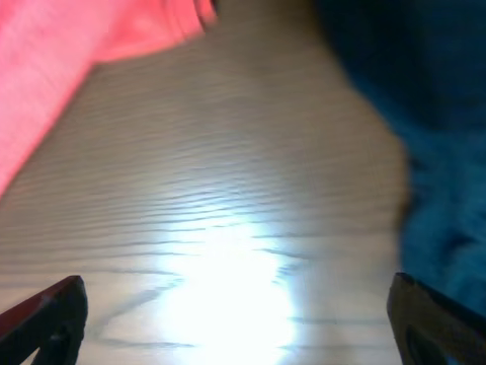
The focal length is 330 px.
1. Which way and how far, horizontally and vertically, to line the fingers up with the cloth seen at x=7, y=52? Answer in cm. Count left and down as positive.
16.0, -5.9
2. Tell me whether the jaws would still fall short of the cloth seen at x=7, y=52 once pushed 13cm along their axis.
Yes.
